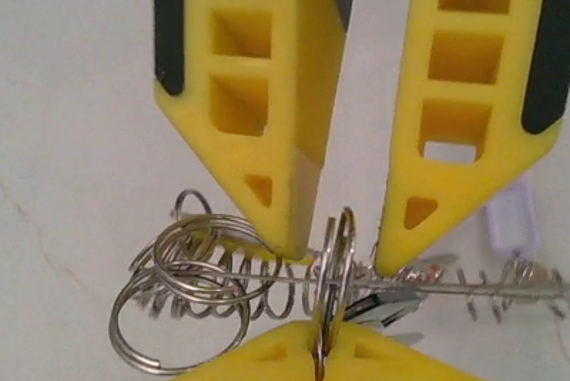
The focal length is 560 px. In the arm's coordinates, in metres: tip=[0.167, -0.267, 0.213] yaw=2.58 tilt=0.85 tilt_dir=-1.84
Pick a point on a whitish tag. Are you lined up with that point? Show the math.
Whitish tag: pixel (509, 227)
Going straight down, the gripper lands at: (452, 349)
Error right in the image ≈ 0.033 m
Error up in the image ≈ 0.057 m
Image right, in the arm's axes = (cos(yaw), sin(yaw)) = (cos(2.58), sin(2.58)) = (-0.846, 0.533)
Image up, in the arm's axes = (-sin(yaw), cos(yaw)) = (-0.533, -0.846)
Move = error right · image right + error up · image up = 0.033 · (-0.846, 0.533) + 0.057 · (-0.533, -0.846) = (-0.058, -0.031) m
Target = tip + move = (0.167, -0.267) + (-0.058, -0.031) = (0.109, -0.298) m
Distance to move = √((-0.058)² + (-0.031)²) = 0.066 m
Lined up (within 0.02 m)? 0.066 ≥ 0.02, so no
